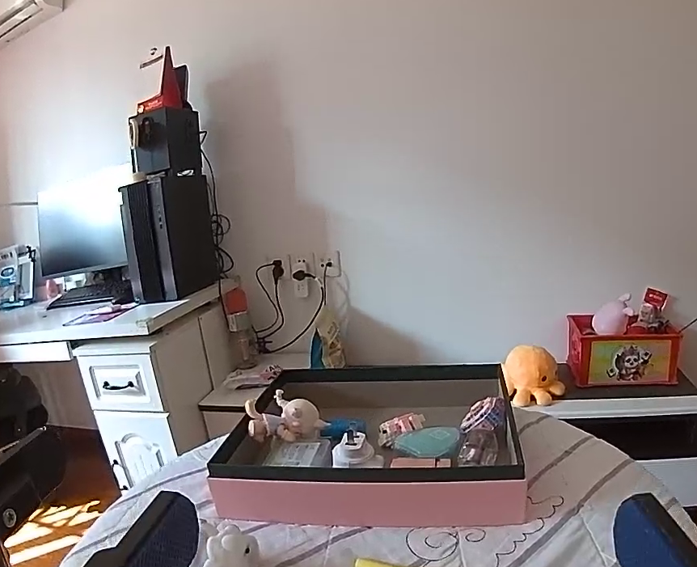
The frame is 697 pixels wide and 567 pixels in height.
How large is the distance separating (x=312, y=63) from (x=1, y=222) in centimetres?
170.1

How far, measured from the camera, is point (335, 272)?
5.389ft

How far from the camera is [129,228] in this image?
1.39 meters

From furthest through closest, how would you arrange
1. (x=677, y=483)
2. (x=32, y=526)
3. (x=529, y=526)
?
1. (x=32, y=526)
2. (x=677, y=483)
3. (x=529, y=526)

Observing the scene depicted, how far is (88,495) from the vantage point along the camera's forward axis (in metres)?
1.66

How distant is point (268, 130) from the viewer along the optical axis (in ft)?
5.31

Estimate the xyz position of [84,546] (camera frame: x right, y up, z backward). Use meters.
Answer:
(-0.259, -0.234, -0.375)

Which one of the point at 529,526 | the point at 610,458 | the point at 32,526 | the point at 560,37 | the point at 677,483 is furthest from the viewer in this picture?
the point at 32,526

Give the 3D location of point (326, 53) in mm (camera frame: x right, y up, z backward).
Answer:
(-88, 766, -1534)

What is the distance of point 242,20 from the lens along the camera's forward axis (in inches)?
62.14

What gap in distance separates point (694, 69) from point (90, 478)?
273.6cm

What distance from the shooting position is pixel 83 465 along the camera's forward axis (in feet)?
6.20

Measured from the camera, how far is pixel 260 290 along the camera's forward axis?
1.70 m

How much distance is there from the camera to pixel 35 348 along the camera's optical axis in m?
1.33

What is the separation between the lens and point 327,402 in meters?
0.63

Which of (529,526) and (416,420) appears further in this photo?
(416,420)

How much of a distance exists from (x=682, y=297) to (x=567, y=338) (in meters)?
0.43

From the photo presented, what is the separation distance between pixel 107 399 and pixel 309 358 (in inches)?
25.79

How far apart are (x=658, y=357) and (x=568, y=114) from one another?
31.07 inches

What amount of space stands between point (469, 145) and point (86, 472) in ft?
6.47

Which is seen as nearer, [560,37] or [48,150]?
[560,37]

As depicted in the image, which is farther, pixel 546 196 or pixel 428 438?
pixel 546 196

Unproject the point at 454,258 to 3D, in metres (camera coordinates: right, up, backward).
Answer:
(0.331, 0.082, -1.544)
